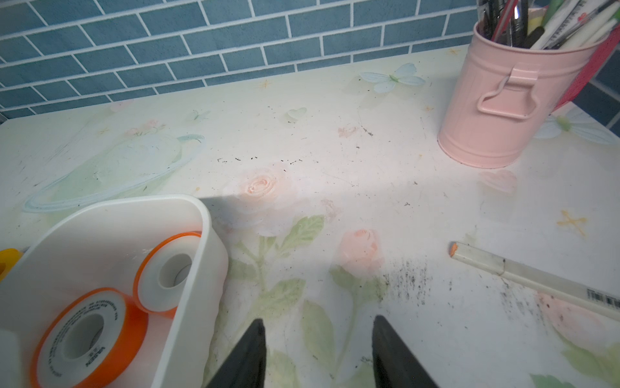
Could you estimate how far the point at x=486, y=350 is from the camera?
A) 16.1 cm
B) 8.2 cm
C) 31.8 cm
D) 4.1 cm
A
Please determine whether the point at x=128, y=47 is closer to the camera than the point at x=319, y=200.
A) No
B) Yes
A
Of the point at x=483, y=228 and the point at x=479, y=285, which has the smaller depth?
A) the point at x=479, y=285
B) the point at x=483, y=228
A
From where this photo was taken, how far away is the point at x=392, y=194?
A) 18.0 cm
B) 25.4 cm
B
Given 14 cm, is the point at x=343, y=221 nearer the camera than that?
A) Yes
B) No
B
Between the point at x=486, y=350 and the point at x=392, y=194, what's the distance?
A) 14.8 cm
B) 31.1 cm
A
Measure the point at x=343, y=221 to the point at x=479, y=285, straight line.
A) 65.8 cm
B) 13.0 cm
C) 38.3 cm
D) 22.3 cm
B
